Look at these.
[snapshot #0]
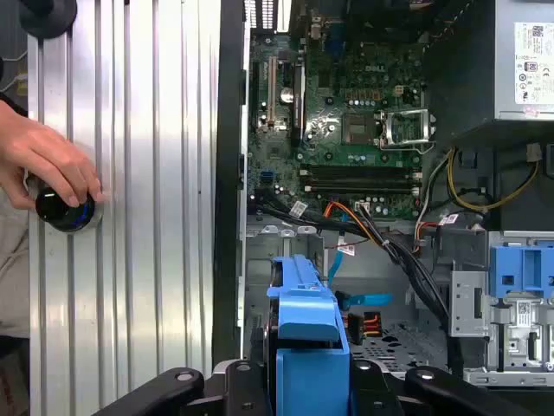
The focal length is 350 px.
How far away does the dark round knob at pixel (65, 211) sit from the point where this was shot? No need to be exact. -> 43 centimetres
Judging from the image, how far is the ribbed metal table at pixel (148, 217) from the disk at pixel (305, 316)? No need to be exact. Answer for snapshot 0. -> 41 centimetres
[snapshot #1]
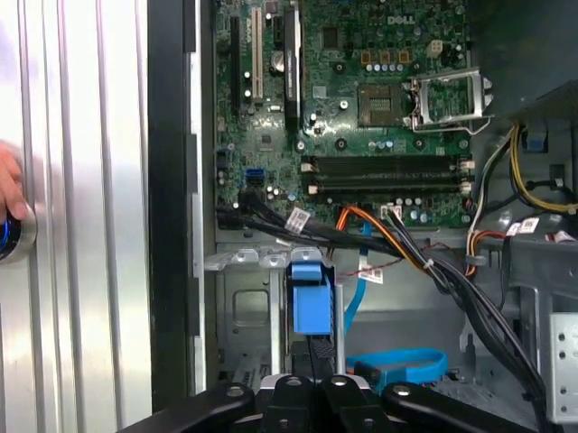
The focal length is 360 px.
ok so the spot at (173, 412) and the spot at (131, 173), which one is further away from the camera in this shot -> the spot at (131, 173)
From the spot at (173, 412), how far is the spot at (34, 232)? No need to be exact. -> 35 centimetres
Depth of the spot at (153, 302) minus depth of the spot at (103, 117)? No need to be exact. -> -18 centimetres
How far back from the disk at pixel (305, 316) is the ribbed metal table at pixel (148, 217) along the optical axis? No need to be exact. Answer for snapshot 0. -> 37 centimetres
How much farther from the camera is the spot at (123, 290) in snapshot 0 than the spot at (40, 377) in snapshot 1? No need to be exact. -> 11 centimetres
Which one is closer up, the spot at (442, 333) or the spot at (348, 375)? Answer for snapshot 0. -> the spot at (348, 375)
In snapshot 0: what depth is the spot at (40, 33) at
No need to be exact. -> 47 centimetres
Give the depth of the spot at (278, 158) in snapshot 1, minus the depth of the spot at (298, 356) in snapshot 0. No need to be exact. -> 24 centimetres
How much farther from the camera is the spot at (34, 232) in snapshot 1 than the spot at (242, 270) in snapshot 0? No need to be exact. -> 5 centimetres
